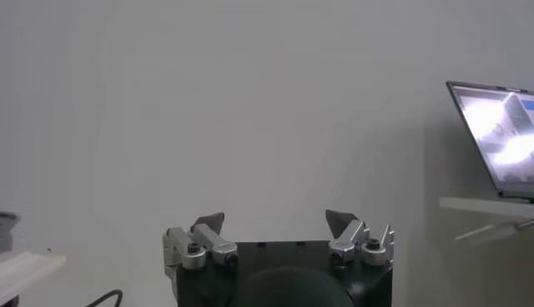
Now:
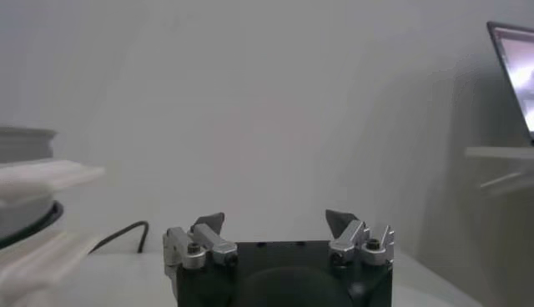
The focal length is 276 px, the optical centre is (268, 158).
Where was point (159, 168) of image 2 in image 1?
[135, 231]
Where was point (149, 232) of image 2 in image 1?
[122, 301]
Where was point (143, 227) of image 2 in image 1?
[116, 296]
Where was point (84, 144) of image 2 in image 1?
[57, 209]
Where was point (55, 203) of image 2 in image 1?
[7, 296]
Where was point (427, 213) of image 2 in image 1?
[410, 266]
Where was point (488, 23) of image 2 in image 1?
[447, 83]
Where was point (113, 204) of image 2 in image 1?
[83, 272]
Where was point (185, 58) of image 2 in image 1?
[164, 121]
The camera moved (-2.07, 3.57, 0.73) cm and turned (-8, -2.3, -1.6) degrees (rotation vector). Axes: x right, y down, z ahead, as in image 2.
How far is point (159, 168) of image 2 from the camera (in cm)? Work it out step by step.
Match in image 1: (135, 231)
Lens distortion: small
Corrected for the turn = (135, 231) rotated by (8, 2.3, 1.6) degrees = (150, 187)
Disparity in y = 187 - 168 = 19 px
Pixels from centre = 187 - 158 = 29 px
Depth = (focal length * move down - pixels from centre * move ahead) / disparity = (276 * 3.57 - 29 * 0.73) / 19 = (985.32 - 21.17) / 19 = 964.15 / 19 = 50.7 cm
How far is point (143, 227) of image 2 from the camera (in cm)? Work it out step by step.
Match in image 1: (116, 296)
Lens distortion: small
Corrected for the turn = (116, 296) rotated by (8, 2.3, 1.6) degrees = (135, 245)
Disparity in y = 245 - 227 = 18 px
Pixels from centre = 245 - 158 = 87 px
Depth = (focal length * move down - pixels from centre * move ahead) / disparity = (276 * 3.57 - 87 * 0.73) / 18 = (985.32 - 63.51) / 18 = 921.81 / 18 = 51.2 cm
